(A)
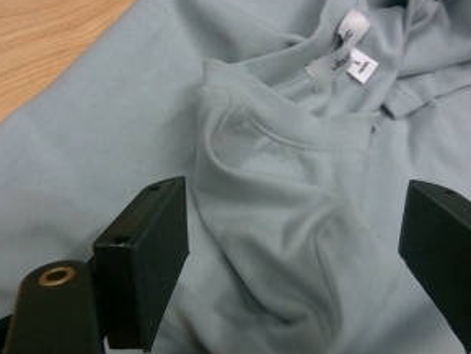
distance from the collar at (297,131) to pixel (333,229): 48 mm
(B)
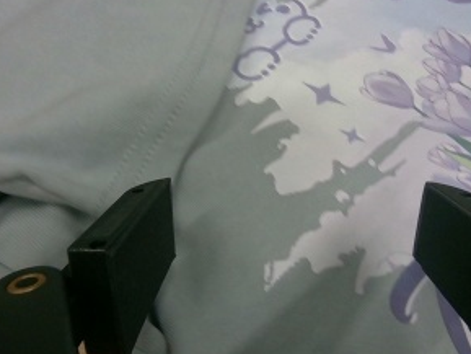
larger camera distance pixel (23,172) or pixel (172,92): pixel (172,92)
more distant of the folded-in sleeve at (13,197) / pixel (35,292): the folded-in sleeve at (13,197)
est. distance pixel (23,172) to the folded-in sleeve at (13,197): 8 mm
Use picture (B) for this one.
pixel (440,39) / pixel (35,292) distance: 187 mm
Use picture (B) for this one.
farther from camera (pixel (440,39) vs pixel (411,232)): pixel (440,39)
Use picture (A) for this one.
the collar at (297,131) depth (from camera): 151 mm
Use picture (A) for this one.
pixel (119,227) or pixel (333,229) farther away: pixel (333,229)
